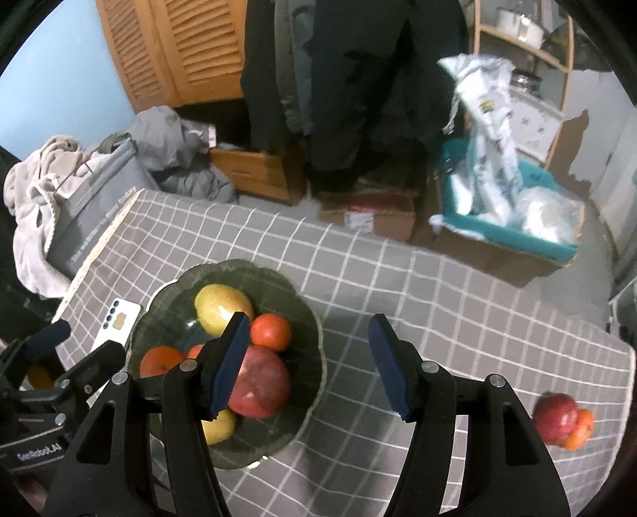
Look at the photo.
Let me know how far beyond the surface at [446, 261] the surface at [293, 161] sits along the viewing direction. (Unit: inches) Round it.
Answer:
19 inches
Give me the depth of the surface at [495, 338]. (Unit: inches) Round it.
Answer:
9 inches
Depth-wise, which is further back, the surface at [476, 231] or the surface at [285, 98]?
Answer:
The surface at [285, 98]
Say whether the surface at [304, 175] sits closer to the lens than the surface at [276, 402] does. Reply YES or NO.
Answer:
NO
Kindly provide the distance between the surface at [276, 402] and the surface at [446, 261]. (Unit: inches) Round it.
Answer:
10 inches
